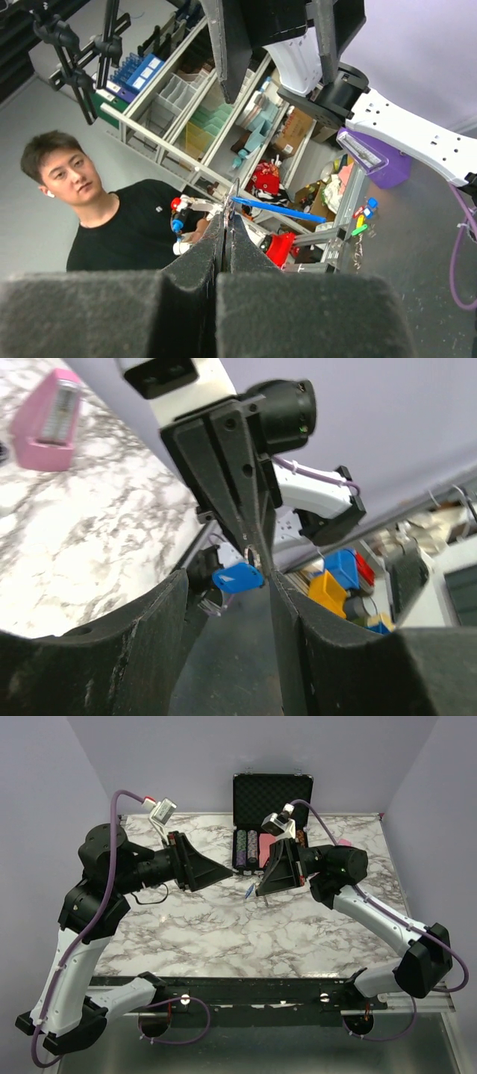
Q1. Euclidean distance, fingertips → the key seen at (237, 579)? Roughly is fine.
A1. 5 cm.

